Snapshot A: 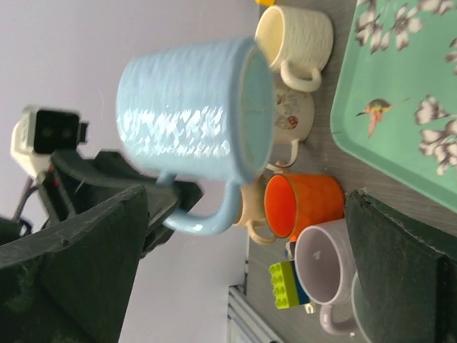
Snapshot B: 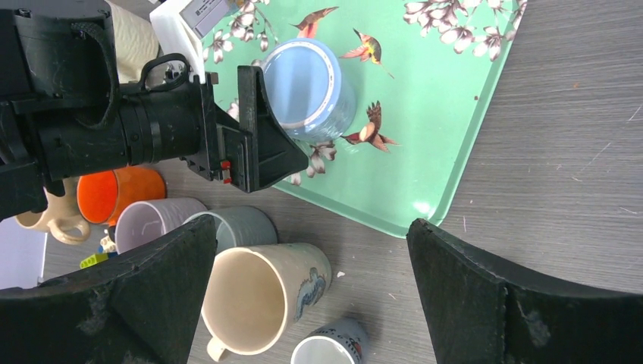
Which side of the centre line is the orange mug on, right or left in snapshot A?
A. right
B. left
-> A. right
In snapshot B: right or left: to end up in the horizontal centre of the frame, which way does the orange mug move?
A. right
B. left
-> A. right
